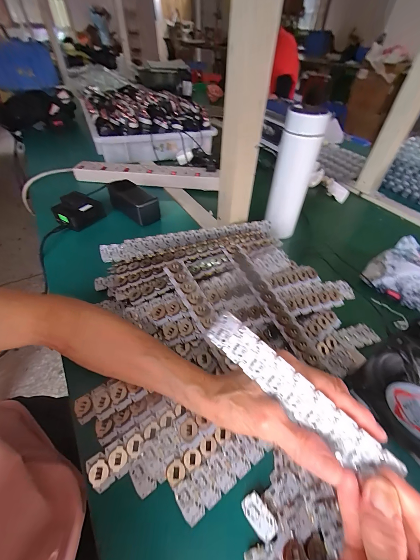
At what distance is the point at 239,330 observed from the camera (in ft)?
0.67

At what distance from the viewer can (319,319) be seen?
1.105 ft

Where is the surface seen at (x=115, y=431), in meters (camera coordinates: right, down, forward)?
(-0.097, 0.154, 0.248)

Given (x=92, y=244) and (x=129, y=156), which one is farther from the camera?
(x=129, y=156)

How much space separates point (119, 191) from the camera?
0.52 metres

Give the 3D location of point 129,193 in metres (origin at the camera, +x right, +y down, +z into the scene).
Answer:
(-0.170, -0.182, 0.514)

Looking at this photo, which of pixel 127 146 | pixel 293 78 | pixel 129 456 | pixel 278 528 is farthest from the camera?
pixel 293 78

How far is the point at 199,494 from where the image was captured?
0.728 ft

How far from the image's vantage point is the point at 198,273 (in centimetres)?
35.7

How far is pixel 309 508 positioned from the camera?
8.20 inches

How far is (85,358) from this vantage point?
274 mm

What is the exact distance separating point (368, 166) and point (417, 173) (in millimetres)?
111

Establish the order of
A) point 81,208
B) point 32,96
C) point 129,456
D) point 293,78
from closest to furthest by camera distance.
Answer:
point 129,456
point 81,208
point 32,96
point 293,78

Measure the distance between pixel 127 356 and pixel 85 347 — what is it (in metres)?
0.06

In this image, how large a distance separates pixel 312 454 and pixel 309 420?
0.074ft

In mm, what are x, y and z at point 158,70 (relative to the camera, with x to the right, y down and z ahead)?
(-300, -1227, 1428)

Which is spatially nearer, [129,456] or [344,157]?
[129,456]

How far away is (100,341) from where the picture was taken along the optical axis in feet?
0.86

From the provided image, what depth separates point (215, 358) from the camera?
28.3 cm

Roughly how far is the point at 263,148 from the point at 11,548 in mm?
1033

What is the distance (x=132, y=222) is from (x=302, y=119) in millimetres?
368

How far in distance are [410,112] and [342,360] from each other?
0.59 m

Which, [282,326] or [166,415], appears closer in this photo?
[166,415]
